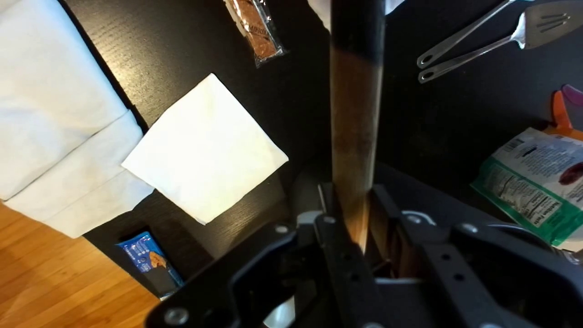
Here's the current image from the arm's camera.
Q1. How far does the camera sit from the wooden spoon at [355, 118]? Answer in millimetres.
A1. I'd estimate 141 mm.

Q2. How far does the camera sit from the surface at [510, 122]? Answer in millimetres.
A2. I'd estimate 562 mm.

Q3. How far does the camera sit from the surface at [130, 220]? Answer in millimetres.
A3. I'd estimate 489 mm.

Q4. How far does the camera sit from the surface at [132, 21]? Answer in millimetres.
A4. I'd estimate 375 mm.

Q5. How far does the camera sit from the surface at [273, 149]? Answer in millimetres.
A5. I'd estimate 487 mm.

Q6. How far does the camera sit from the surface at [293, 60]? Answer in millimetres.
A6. I'd estimate 434 mm.

